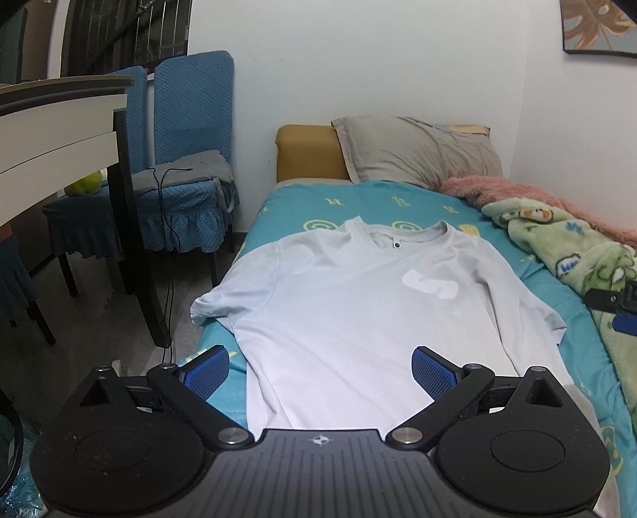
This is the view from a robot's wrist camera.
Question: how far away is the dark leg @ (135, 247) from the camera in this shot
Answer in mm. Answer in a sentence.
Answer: The z-distance from the camera to the dark leg @ (135, 247) is 635mm.

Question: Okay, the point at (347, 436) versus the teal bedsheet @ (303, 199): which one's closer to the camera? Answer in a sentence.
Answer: Comparing how far the point at (347, 436) and the teal bedsheet @ (303, 199) are from the camera, the nearer is the point at (347, 436).

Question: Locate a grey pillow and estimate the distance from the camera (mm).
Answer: (418, 152), 946mm

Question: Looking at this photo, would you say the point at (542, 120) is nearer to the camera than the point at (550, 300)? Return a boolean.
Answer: False

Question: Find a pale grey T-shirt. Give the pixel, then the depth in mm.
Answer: (350, 315), 374mm

